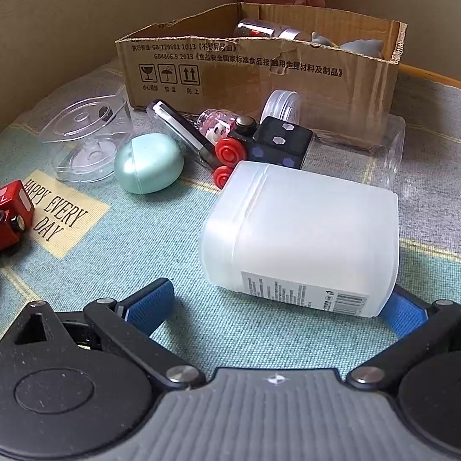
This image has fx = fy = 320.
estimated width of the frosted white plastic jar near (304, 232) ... 82 millimetres
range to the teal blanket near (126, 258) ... 166 millimetres
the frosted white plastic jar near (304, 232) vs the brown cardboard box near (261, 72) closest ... the frosted white plastic jar
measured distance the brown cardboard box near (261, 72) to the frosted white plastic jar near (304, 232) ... 148 millimetres
